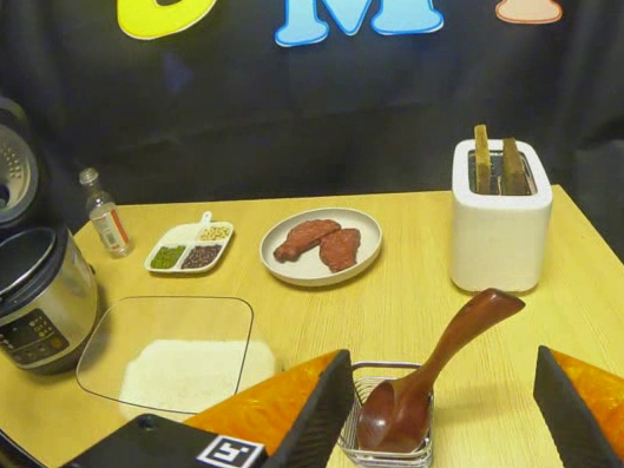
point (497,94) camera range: 76.5 cm
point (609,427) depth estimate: 6.7 cm
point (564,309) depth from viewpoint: 39.5 cm
